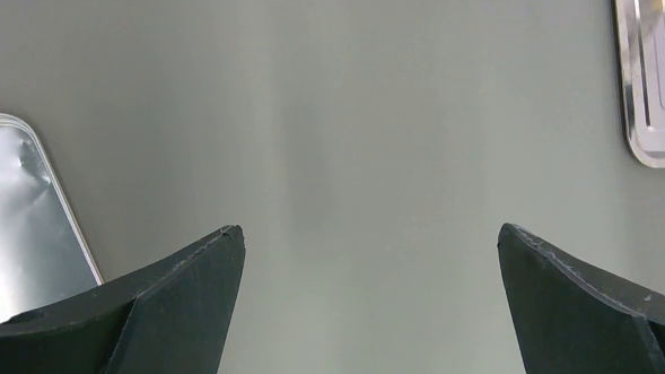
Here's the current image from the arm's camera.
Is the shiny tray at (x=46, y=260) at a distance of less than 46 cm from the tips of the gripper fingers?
yep
